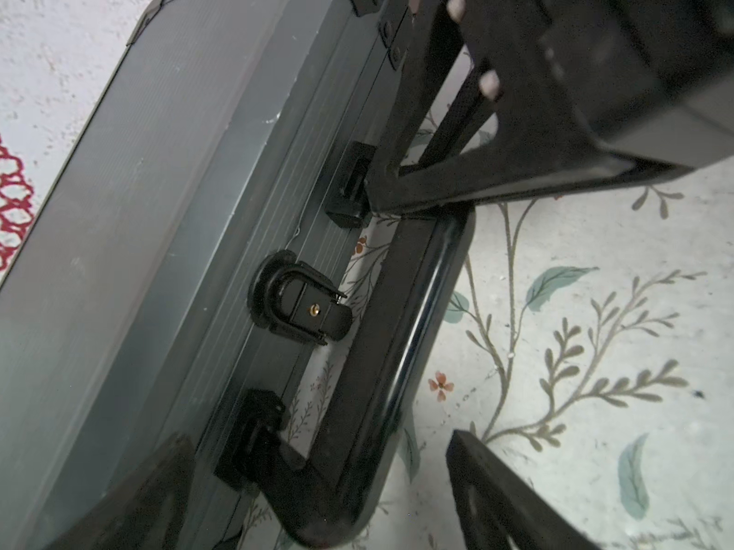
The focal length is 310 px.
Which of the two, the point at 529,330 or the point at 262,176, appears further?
the point at 529,330

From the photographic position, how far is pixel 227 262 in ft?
0.307

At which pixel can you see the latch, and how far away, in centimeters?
(306, 306), 12.5 centimeters

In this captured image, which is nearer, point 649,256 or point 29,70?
point 649,256

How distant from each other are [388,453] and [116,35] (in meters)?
0.468

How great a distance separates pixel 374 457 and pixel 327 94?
0.118 m

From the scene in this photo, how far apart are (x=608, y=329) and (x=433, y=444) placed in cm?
7.6

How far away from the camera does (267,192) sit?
101 mm

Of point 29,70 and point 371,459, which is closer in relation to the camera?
point 371,459

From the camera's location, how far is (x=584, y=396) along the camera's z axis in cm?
11.8

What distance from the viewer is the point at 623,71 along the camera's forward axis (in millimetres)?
51

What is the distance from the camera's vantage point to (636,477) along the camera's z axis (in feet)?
0.353

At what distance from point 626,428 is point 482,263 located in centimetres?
7.0

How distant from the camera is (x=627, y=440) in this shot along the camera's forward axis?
4.36 inches

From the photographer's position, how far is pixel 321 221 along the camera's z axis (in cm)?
13.7

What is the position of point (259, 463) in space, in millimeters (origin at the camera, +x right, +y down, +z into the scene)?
(-40, 65, 109)

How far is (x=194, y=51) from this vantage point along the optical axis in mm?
151

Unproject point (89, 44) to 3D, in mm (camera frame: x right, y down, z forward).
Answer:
(-294, -230, 291)

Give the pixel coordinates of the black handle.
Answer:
(406, 310)
